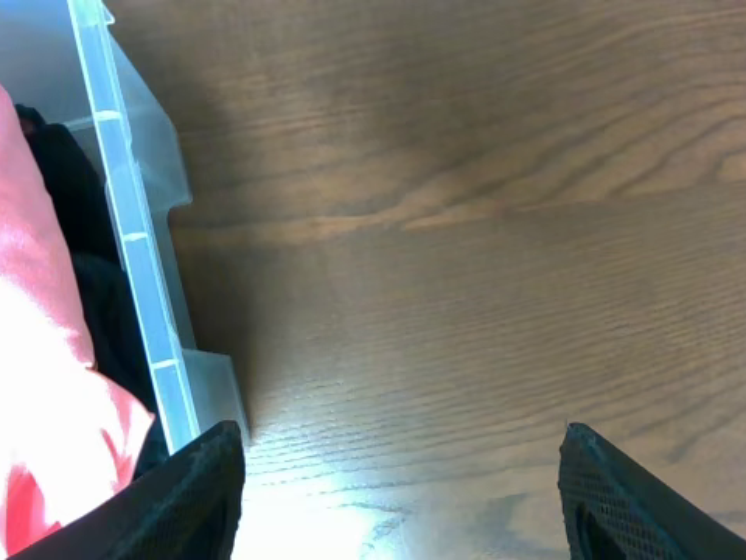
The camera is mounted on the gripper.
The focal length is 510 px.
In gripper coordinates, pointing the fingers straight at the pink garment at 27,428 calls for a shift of 12.8 cm left and 4.7 cm down.
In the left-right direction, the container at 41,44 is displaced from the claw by 18.6 cm left.
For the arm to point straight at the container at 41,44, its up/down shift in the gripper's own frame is 7.4 cm up.
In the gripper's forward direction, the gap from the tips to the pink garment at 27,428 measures 6.1 cm.
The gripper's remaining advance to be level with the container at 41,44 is 20.9 cm.
